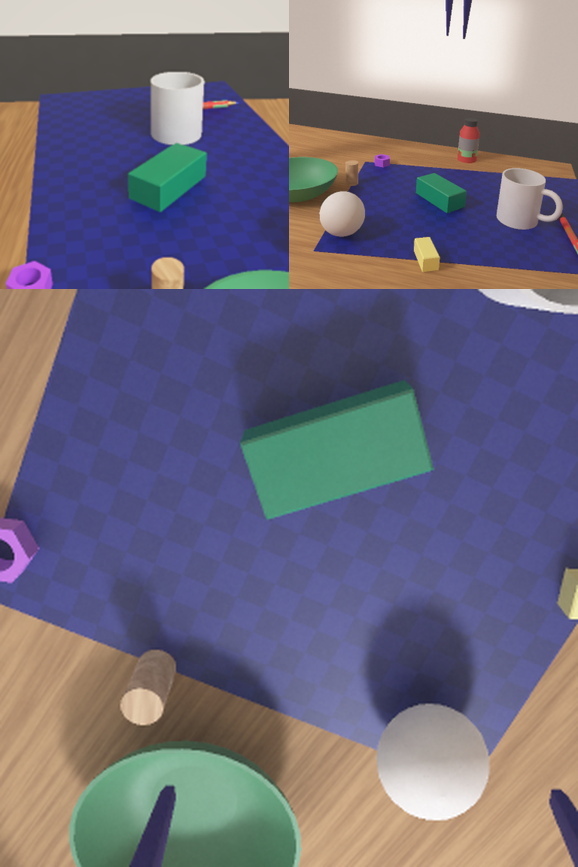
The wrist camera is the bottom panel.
Q: Find the distance between the cylinder at x=147, y=687 and the camera. Tell me briefly.
A: It's roughly 16.0 in from the lens.
Q: Let me check the distance from the cylinder at x=147, y=687 to the ball at x=433, y=761. Tell me briefly.
A: Approximately 6.5 in.
Q: The bowl at x=209, y=838 — depth? Tell me briefly.
A: It's about 19.7 in away.
Q: How far is the point at x=124, y=392 located from the bowl at x=209, y=838? Tell me briefly.
A: About 12.0 in.
Q: what depth is the ball at x=433, y=761 at
Tell me briefly.
A: Somewhere near 15.8 in.
Q: Judge whether the block at x=336, y=449 lies more than 22 in away from the camera. Answer yes or no.
A: no
Q: Tell me how much more distant the point at x=71, y=708 is than the point at x=124, y=392. Tell me briefly.
A: By about 3.2 in.
Q: In the actual world, the point at x=71, y=708 is how far from the block at x=336, y=449? Tell me briefly.
A: Approximately 9.7 in.
